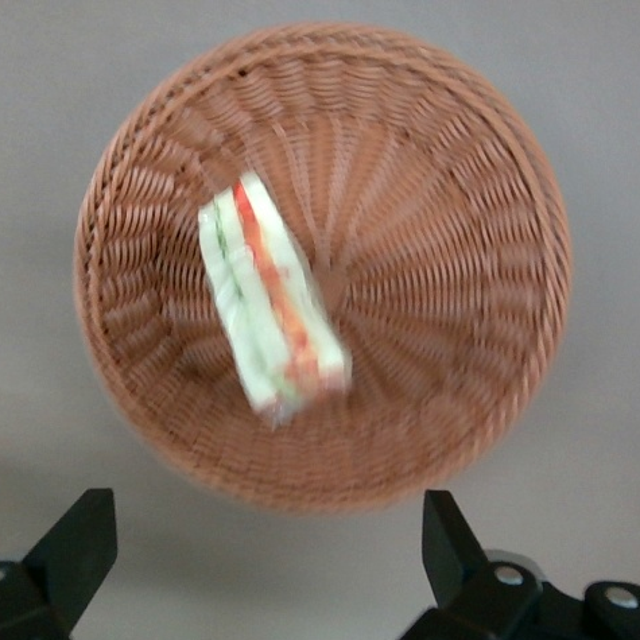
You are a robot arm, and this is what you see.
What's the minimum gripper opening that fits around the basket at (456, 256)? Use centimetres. 29.0 centimetres
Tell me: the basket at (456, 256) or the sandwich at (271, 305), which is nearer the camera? the sandwich
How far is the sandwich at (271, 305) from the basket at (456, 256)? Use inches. 5.6 inches
